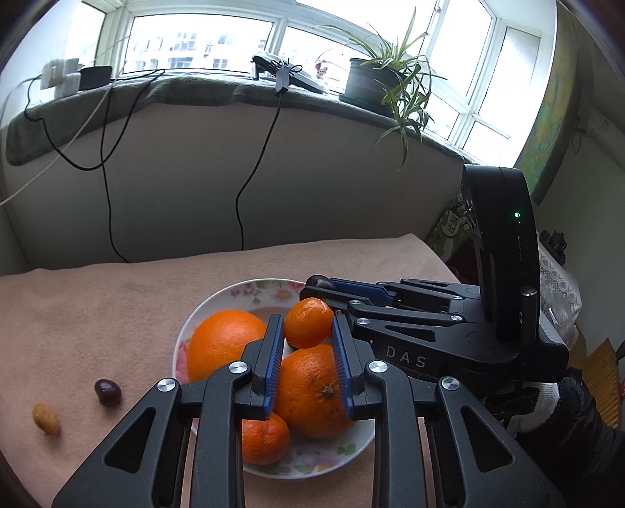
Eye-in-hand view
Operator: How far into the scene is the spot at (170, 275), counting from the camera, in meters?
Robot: Roughly 0.237 m from the viewpoint.
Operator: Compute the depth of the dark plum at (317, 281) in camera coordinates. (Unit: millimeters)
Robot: I'd say 187 mm.
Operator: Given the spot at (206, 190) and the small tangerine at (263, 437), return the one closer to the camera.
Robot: I'd say the small tangerine at (263, 437).
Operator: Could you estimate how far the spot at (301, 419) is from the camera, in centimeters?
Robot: It's 13.0 cm away.
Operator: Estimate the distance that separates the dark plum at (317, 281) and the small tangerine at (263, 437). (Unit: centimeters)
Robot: It comes to 12.0 cm.
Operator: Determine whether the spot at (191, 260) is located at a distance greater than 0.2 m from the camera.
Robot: Yes.
